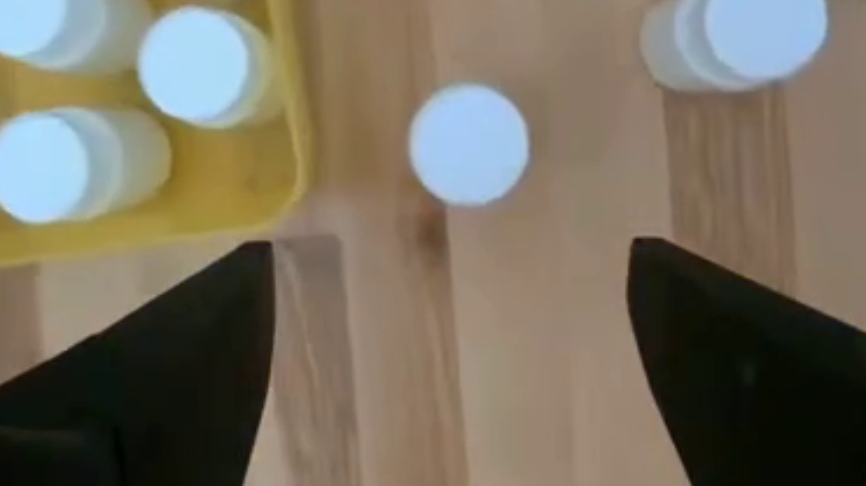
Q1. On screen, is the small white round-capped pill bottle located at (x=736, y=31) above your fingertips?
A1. yes

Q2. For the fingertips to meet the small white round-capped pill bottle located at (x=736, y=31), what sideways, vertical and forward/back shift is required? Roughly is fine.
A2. 9 centimeters to the right, 1 centimeter up, 12 centimeters forward

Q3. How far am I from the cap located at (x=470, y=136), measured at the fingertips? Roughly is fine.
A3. 12 centimeters

